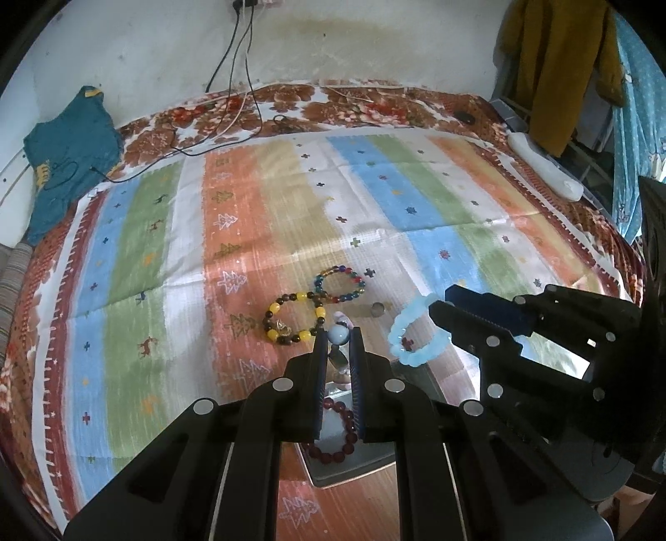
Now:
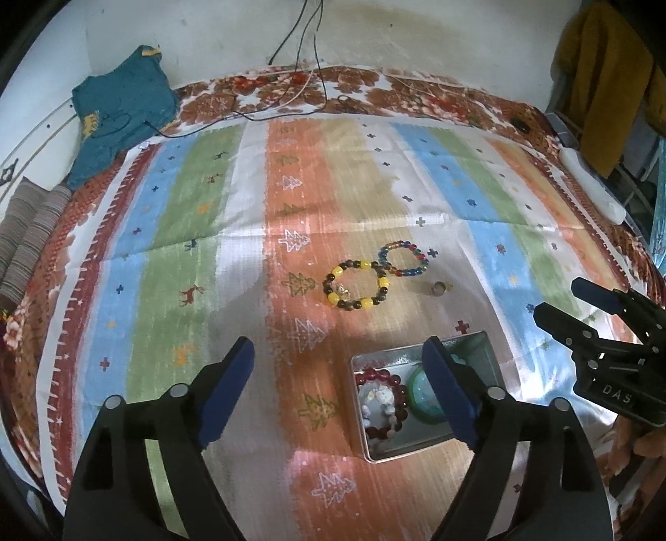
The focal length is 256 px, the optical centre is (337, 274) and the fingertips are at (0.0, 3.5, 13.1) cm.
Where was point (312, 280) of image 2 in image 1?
[252, 319]
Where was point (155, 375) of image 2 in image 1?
[130, 426]
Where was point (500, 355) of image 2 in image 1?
[449, 366]
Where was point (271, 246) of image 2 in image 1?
[211, 291]
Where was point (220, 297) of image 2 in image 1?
[172, 347]
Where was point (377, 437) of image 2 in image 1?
[332, 461]
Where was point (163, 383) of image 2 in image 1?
[137, 432]
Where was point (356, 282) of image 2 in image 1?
[294, 316]
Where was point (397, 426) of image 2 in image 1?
[349, 449]
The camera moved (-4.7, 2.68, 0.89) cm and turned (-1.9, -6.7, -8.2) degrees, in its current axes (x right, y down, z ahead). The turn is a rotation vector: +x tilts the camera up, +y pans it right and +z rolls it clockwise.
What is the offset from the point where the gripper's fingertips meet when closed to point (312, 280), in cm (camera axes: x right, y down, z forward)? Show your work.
In image 1: (252, 319)
Lens distortion: too large to triangulate
Depth ~ 31.1 cm
Right of the camera = (x - centre x) * depth / focal length = (312 - 337) * 31.1 / 256 = -3.0 cm
Down from the camera = (y - centre y) * depth / focal length = (280 - 274) * 31.1 / 256 = 0.7 cm
Offset = (right, down, depth) - fingertips = (-3.0, 0.7, 31.1) - (0.0, 3.5, 13.1) = (-3.0, -2.8, 18.0) cm
Between the fingers? no
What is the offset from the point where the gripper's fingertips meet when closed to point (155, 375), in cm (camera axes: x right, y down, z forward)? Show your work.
In image 1: (130, 426)
Lens distortion: too large to triangulate
Depth ~ 21.5 cm
Right of the camera ~ -20.3 cm
Down from the camera ~ 11.3 cm
Offset = (right, down, depth) - fingertips = (-20.3, 11.3, 21.5) - (0.0, 3.5, 13.1) = (-20.3, 7.8, 8.4) cm
Between the fingers? no
